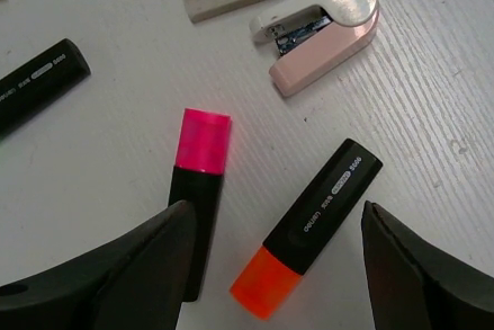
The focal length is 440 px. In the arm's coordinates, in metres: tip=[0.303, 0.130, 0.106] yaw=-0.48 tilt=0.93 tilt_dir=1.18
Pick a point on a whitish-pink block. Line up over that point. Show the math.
Whitish-pink block: pixel (325, 39)
Spot straight below the gripper: (303, 202)
Gap right in the picture ≈ 0.012 m
Gap up in the picture ≈ 0.081 m
Picture right, in the arm's axes = (cos(yaw), sin(yaw)) = (cos(-0.48), sin(-0.48)) = (0.887, -0.462)
Picture up, in the arm's axes = (-sin(yaw), cos(yaw)) = (0.462, 0.887)
Move = gap right × picture right + gap up × picture up = 0.012 × (0.887, -0.462) + 0.081 × (0.462, 0.887) = (0.048, 0.066) m
Target = tip + move = (0.303, 0.130) + (0.048, 0.066) = (0.351, 0.196) m
Length of the move = √(0.048² + 0.066²) = 0.082 m
Lined up to begin with (within 0.02 m)? 0.082 ≥ 0.02, so no
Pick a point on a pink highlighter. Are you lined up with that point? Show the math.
Pink highlighter: pixel (201, 181)
Spot straight below the gripper: (303, 202)
Gap right in the picture ≈ -0.055 m
Gap up in the picture ≈ 0.010 m
Picture right, in the arm's axes = (cos(yaw), sin(yaw)) = (cos(-0.48), sin(-0.48)) = (0.887, -0.462)
Picture up, in the arm's axes = (-sin(yaw), cos(yaw)) = (0.462, 0.887)
Move = gap right × picture right + gap up × picture up = -0.055 × (0.887, -0.462) + 0.010 × (0.462, 0.887) = (-0.044, 0.034) m
Target = tip + move = (0.303, 0.130) + (-0.044, 0.034) = (0.259, 0.164) m
Length of the move = √((-0.044)² + 0.034²) = 0.056 m
Lined up (within 0.02 m)? 0.056 ≥ 0.02, so no
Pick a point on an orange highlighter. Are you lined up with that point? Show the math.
Orange highlighter: pixel (314, 224)
Spot straight below the gripper: (303, 202)
Gap right in the picture ≈ 0.006 m
Gap up in the picture ≈ -0.012 m
Picture right, in the arm's axes = (cos(yaw), sin(yaw)) = (cos(-0.48), sin(-0.48)) = (0.887, -0.462)
Picture up, in the arm's axes = (-sin(yaw), cos(yaw)) = (0.462, 0.887)
Move = gap right × picture right + gap up × picture up = 0.006 × (0.887, -0.462) + (-0.012) × (0.462, 0.887) = (0.000, -0.013) m
Target = tip + move = (0.303, 0.130) + (0.000, -0.013) = (0.303, 0.117) m
Length of the move = √(0.000² + (-0.013)²) = 0.013 m
Lined up (within 0.02 m)? 0.013 < 0.02, so yes
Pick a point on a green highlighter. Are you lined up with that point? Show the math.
Green highlighter: pixel (8, 100)
Spot straight below the gripper: (303, 202)
Gap right in the picture ≈ -0.172 m
Gap up in the picture ≈ 0.056 m
Picture right, in the arm's axes = (cos(yaw), sin(yaw)) = (cos(-0.48), sin(-0.48)) = (0.887, -0.462)
Picture up, in the arm's axes = (-sin(yaw), cos(yaw)) = (0.462, 0.887)
Move = gap right × picture right + gap up × picture up = -0.172 × (0.887, -0.462) + 0.056 × (0.462, 0.887) = (-0.127, 0.129) m
Target = tip + move = (0.303, 0.130) + (-0.127, 0.129) = (0.176, 0.259) m
Length of the move = √((-0.127)² + 0.129²) = 0.181 m
Lined up (within 0.02 m)? 0.181 ≥ 0.02, so no
